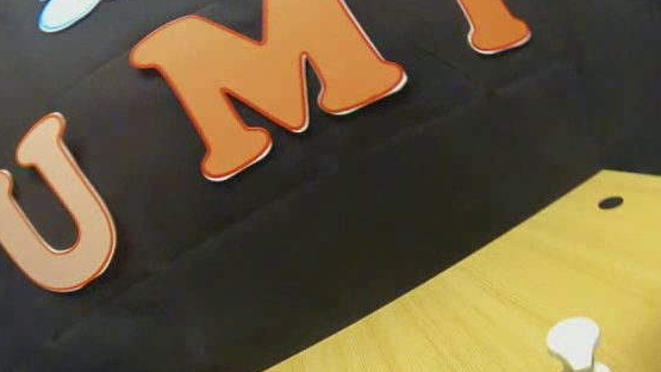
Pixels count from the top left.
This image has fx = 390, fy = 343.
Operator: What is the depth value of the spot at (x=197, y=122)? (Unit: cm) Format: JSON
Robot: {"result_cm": 56.4}
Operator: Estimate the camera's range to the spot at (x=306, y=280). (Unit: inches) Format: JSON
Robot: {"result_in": 26.0}
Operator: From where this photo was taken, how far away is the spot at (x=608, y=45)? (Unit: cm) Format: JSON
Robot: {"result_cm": 55.9}
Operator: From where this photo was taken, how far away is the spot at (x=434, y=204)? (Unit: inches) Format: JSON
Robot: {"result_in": 26.7}
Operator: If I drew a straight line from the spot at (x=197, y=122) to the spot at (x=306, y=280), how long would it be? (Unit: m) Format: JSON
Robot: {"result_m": 0.363}
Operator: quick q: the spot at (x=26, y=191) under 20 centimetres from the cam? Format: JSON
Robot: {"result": false}
